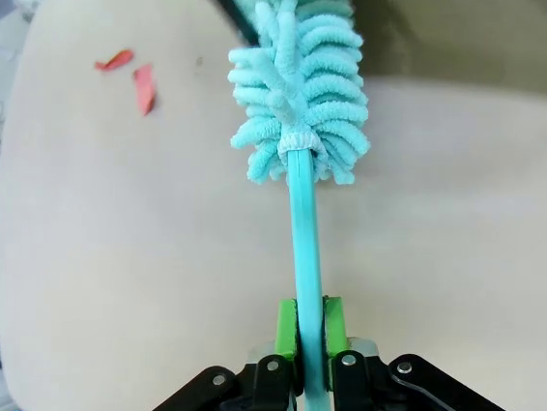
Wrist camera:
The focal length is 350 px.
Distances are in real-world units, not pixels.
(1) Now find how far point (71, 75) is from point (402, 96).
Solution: About 34.2cm.
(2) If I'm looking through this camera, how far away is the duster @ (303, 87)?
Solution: About 14.0cm.
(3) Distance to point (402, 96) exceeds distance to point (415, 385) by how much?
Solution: About 15.5cm.
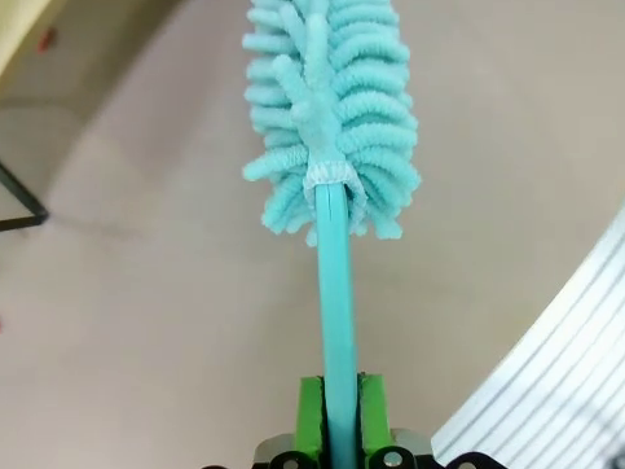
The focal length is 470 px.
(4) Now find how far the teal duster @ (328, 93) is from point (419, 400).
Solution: About 31.6cm.
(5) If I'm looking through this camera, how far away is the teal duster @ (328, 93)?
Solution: About 14.3cm.
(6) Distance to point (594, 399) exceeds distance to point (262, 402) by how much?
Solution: About 13.5cm.
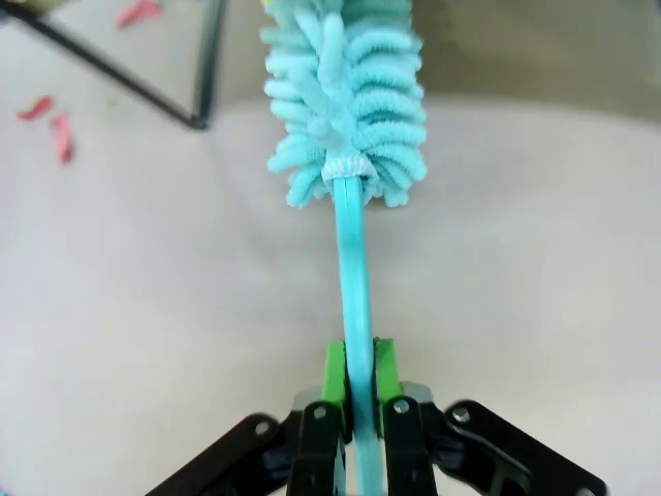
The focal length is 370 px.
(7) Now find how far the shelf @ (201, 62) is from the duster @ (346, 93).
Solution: About 15.0cm.
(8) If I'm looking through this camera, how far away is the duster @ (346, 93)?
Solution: About 13.4cm.
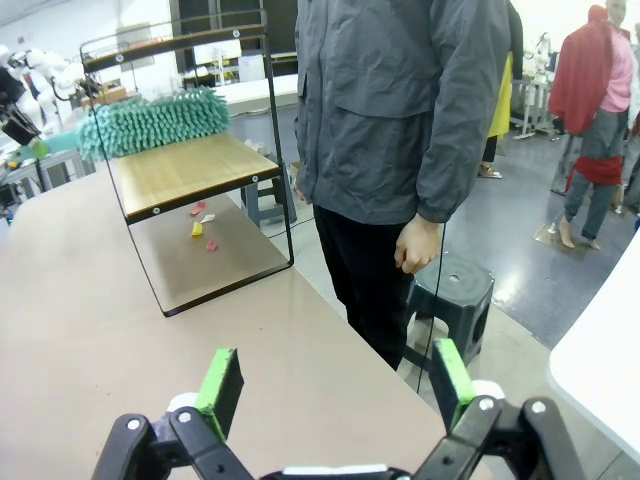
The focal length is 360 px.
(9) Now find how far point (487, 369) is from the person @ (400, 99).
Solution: About 116.9cm.
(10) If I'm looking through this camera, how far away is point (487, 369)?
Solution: About 128.2cm.
